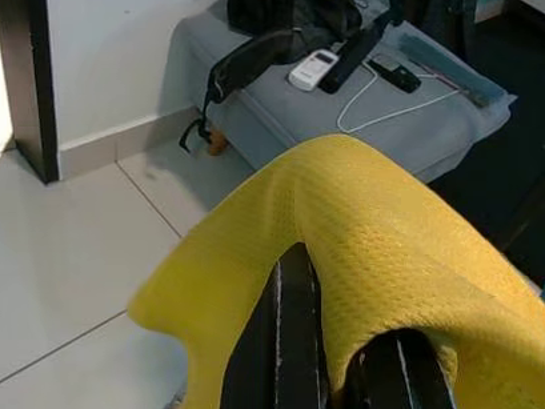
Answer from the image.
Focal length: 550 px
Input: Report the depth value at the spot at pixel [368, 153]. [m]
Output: The spot at pixel [368, 153] appears at a camera distance of 0.131 m.
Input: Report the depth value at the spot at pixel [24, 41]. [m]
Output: The spot at pixel [24, 41] appears at a camera distance of 0.917 m.
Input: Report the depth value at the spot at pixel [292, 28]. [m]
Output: The spot at pixel [292, 28] appears at a camera distance of 1.021 m.
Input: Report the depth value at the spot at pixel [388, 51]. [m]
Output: The spot at pixel [388, 51] appears at a camera distance of 1.171 m.
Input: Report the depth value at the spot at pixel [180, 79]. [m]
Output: The spot at pixel [180, 79] appears at a camera distance of 1.220 m.
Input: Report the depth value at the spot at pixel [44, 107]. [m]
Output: The spot at pixel [44, 107] appears at a camera distance of 1.014 m.
